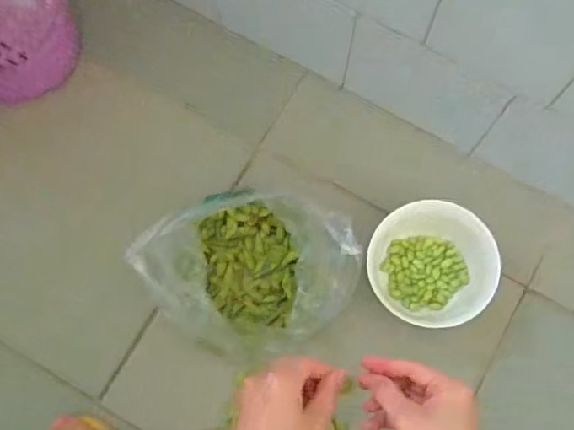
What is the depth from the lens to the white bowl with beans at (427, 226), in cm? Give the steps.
Edges: (365, 264), (501, 264)
Actual size across the view ≈ 16.5 cm
Size in pixels = 501 − 365 = 136 px
Focal length ≈ 530 px
Distance = focal length × actual size ÷ size in pixels = 530 × 16.5 ÷ 136 = 64.3 cm
